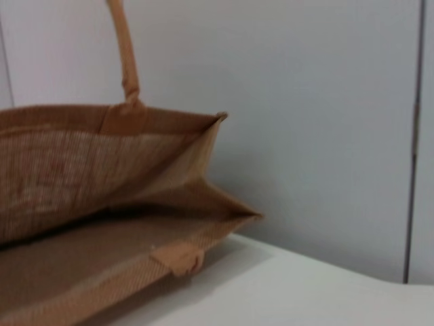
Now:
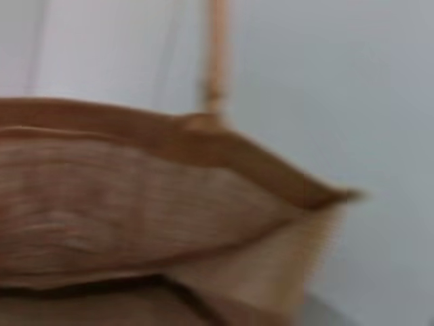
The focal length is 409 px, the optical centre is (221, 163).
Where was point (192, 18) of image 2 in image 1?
[131, 19]
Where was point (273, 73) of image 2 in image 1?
[209, 39]
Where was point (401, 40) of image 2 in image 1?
out of view
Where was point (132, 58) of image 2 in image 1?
[90, 70]
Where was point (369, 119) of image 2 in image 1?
[290, 48]
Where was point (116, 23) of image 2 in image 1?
[67, 45]
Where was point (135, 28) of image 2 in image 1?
[86, 44]
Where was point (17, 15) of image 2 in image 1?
out of view
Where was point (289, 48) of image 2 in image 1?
[215, 15]
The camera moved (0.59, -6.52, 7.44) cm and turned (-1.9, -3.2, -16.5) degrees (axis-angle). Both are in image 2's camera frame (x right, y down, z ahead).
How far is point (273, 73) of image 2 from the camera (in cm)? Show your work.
Same point in image 1: (209, 39)
Lens distortion: small
Corrected for the turn = (209, 39) rotated by (1.9, 3.2, 16.5) degrees = (270, 29)
Shift in y = 29 - 73 = -44 px
Pixels from centre = 29 - 163 = -134 px
Depth = (focal length · move down - pixels from centre · move ahead) / shift = (409 · (-6.52) - (-134) · 7.44) / (-44) = (-2666.68 - (-996.96)) / (-44) = -1669.72 / (-44) = 37.9 cm
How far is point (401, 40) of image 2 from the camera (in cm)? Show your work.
Same point in image 1: out of view, so can't triangulate
Estimated depth ≈ 30.6 cm
